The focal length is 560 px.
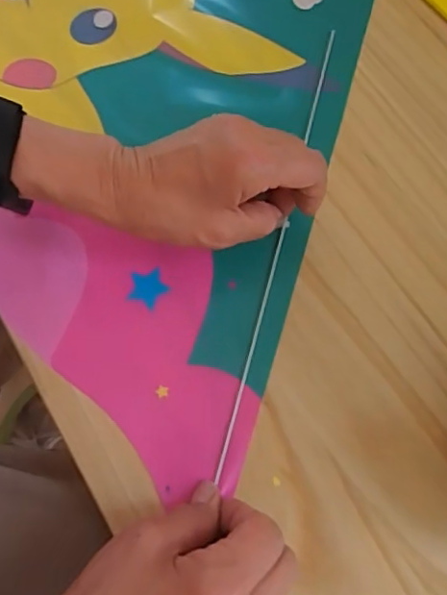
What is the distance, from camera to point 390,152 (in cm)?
40.0

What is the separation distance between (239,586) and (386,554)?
108 mm

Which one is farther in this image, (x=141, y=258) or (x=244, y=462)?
(x=141, y=258)

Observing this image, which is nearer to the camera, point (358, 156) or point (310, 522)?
point (310, 522)

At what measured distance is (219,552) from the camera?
0.266 meters

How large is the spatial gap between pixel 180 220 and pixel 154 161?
3.7 centimetres

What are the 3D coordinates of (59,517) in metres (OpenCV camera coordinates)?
(-0.101, 0.134, 0.356)

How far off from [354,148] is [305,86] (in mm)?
64

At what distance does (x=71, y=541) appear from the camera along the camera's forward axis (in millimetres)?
348

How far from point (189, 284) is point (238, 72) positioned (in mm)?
175

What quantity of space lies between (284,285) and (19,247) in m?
0.183

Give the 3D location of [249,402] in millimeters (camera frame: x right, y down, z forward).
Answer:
(16, 63, 349)

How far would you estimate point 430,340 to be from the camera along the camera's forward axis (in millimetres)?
359

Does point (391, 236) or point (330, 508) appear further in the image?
point (391, 236)

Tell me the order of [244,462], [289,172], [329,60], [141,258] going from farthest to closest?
[329,60]
[141,258]
[244,462]
[289,172]

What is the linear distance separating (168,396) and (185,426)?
2.1 cm

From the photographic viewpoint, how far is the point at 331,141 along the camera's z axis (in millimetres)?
405

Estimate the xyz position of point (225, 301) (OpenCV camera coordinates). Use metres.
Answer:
(0.002, 0.001, 0.369)

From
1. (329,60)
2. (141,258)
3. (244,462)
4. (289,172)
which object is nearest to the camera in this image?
(289,172)

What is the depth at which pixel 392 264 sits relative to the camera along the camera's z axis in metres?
0.376

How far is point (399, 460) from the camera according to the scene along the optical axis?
338mm

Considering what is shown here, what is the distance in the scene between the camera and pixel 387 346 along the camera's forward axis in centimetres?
35.9

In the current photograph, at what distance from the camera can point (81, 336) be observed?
1.200ft
